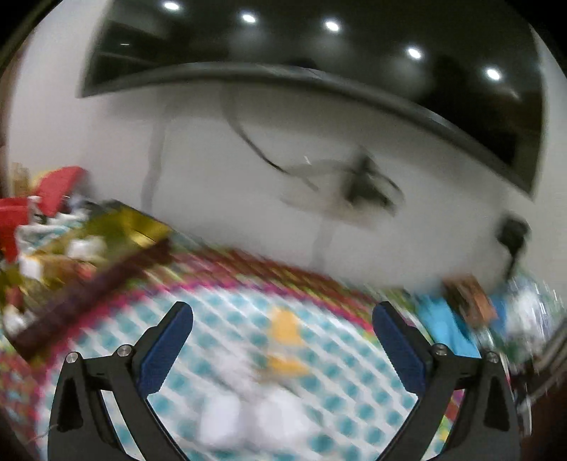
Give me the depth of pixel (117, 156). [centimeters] 39.3 centimeters, roughly.
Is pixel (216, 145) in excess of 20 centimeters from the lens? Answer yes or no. Yes
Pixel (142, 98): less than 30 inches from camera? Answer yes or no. Yes
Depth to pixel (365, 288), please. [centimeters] Around 40.3 centimeters.
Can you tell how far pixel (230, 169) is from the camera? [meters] 0.370 meters, roughly.
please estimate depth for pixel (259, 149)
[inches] Roughly 13.6 inches from the viewpoint.
